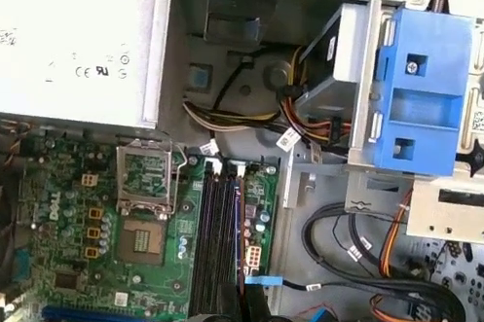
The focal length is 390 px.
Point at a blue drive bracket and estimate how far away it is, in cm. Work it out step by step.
Pixel: (422, 70)
Edge pixels: (409, 171), (430, 12)
Size in pixels = sqrt((430 - 409)^2 + (171 - 12)^2) = 160 px
Physical size ≈ 8.2 cm
Distance = focal length * physical size / size in pixels = 390 * 8.2 / 160 = 20.0 cm
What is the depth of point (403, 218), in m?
0.308
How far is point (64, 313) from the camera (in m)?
0.359
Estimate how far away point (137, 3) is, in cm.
20.5
